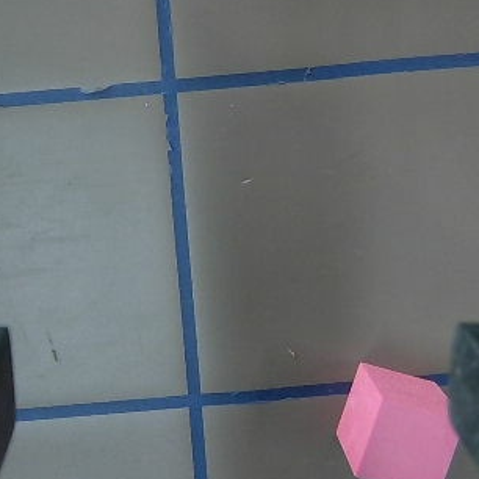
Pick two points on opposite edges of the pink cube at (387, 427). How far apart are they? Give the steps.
Physical size ≈ 8.1 cm
Edge pixels: (343, 414), (456, 447)
Apparent size = √((456 - 343)² + (447 - 414)²) = 118 px
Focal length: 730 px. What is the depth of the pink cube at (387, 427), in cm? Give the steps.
Distance from the camera = focal length × physical size / apparent size = 730 × 8.1 / 118 = 50.1 cm
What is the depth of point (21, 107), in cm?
52.5
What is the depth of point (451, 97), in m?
0.523
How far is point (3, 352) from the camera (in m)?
0.136
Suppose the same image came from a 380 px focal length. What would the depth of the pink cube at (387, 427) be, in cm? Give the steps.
Distance from the camera = focal length × physical size / apparent size = 380 × 8.1 / 118 = 26.1 cm
